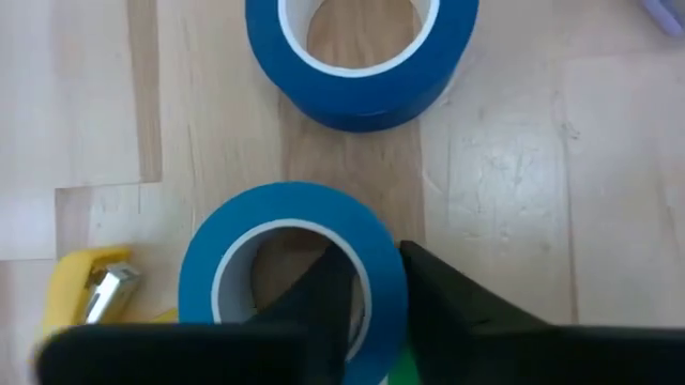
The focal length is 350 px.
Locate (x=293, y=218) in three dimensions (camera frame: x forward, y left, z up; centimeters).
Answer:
(8.0, 1.1, -0.6)

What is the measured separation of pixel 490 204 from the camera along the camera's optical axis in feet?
0.314

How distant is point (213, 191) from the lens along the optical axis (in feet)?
0.352

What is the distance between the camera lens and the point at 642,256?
9.0 centimetres

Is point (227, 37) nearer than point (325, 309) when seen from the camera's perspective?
No

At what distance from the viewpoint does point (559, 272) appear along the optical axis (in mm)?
93

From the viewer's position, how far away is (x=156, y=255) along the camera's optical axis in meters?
0.110

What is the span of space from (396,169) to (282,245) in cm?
4.0

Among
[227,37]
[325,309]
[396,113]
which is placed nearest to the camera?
[325,309]

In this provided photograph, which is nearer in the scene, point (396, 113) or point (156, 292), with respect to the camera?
point (396, 113)

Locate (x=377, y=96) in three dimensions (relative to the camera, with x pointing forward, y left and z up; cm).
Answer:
(8.1, -0.8, 2.2)

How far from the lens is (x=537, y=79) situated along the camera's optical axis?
94mm

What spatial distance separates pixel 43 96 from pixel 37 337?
8.1cm

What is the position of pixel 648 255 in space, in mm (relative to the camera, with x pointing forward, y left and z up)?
(90, -79, -16)

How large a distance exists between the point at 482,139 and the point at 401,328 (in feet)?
0.180

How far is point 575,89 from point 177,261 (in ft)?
0.411

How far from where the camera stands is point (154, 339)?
3.6cm

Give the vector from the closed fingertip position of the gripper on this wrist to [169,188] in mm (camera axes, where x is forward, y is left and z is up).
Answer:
(0, 65, 20)

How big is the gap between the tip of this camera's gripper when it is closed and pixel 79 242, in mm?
97

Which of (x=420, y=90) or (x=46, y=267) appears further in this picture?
(x=46, y=267)

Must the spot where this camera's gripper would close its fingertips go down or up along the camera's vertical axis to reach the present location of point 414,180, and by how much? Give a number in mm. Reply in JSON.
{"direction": "up", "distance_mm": 22}

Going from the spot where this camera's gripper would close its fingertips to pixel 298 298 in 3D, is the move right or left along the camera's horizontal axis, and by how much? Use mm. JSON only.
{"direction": "left", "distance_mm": 19}

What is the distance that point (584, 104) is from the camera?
9.2 centimetres

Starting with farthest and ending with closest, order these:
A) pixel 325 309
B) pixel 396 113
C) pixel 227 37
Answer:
pixel 227 37 > pixel 396 113 > pixel 325 309

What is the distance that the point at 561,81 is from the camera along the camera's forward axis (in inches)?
3.66

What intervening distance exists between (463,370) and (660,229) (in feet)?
0.231
